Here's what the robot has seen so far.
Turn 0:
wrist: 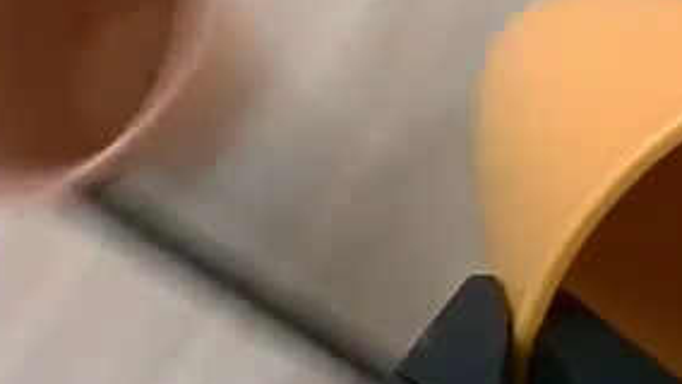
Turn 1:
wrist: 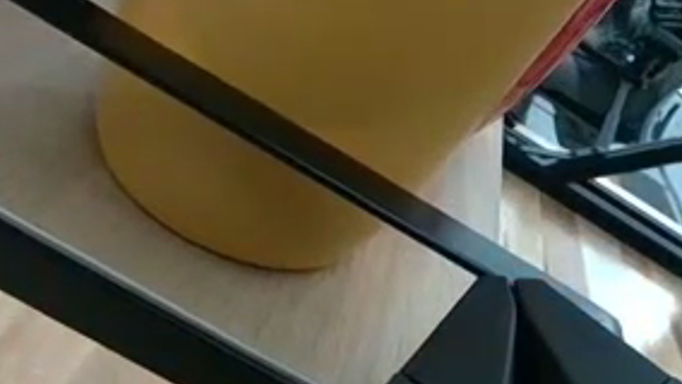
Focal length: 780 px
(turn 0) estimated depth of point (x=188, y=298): 42 centimeters
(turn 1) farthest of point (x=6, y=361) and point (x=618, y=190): point (x=618, y=190)
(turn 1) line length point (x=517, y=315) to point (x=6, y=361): 25 centimeters
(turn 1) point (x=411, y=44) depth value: 14 centimeters
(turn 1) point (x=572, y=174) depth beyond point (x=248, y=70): 61 centimeters
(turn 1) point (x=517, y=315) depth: 9 centimeters
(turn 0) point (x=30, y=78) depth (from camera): 24 centimeters
